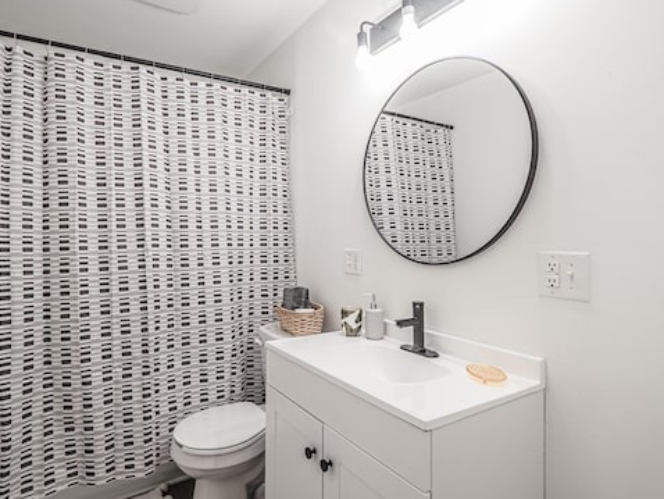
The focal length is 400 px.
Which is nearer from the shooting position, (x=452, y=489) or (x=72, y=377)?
(x=452, y=489)

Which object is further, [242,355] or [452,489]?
[242,355]

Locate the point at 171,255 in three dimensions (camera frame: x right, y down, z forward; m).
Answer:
(-0.79, 0.03, 1.98)

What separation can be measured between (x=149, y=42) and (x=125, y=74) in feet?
2.13

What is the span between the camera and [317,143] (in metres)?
2.13

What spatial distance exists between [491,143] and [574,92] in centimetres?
26

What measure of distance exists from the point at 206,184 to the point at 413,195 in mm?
1107

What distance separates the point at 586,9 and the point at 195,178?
170cm

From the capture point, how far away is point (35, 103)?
1732 millimetres

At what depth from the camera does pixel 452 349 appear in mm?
1392

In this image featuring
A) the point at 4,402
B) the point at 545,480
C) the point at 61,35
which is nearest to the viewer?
the point at 545,480

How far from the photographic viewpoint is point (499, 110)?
125 cm

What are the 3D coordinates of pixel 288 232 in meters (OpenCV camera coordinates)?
(-0.25, -0.10, 2.34)

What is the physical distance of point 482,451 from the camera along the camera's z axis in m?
1.00

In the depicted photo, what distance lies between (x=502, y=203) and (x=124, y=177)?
164cm

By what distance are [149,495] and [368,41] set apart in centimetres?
235

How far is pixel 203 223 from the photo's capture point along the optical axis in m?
2.07

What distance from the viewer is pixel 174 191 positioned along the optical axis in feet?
6.56

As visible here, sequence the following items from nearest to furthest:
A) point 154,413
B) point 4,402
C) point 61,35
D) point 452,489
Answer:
point 452,489 → point 4,402 → point 154,413 → point 61,35

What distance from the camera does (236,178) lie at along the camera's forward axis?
2.18m

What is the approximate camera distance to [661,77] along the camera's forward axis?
92 centimetres

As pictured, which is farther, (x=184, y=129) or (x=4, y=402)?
(x=184, y=129)

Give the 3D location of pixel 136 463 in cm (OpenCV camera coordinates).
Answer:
(-91, 100, 189)
